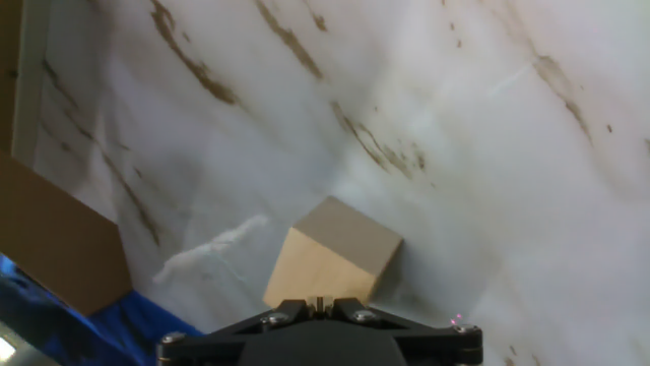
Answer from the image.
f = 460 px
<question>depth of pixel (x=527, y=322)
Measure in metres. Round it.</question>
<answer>0.29</answer>
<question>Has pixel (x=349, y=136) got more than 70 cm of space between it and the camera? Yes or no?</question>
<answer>No</answer>
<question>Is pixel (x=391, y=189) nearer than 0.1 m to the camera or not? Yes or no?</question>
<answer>No</answer>
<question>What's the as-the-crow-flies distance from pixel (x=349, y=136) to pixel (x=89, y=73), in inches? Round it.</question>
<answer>9</answer>
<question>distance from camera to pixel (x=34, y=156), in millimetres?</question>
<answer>449</answer>
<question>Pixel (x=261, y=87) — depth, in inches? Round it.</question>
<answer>13</answer>
